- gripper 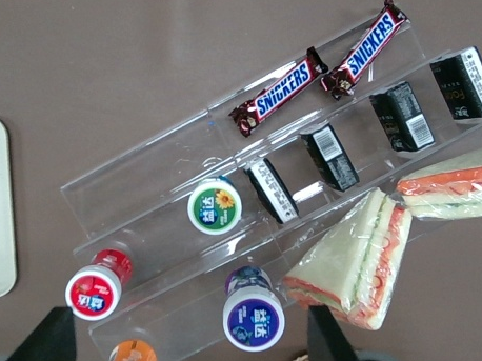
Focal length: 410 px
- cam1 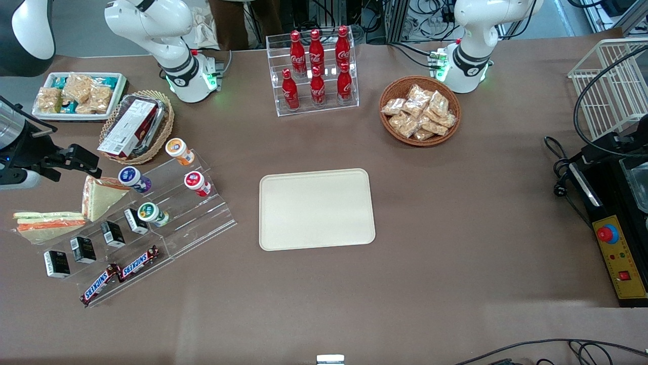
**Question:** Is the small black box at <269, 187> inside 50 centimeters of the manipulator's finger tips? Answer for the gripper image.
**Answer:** Yes

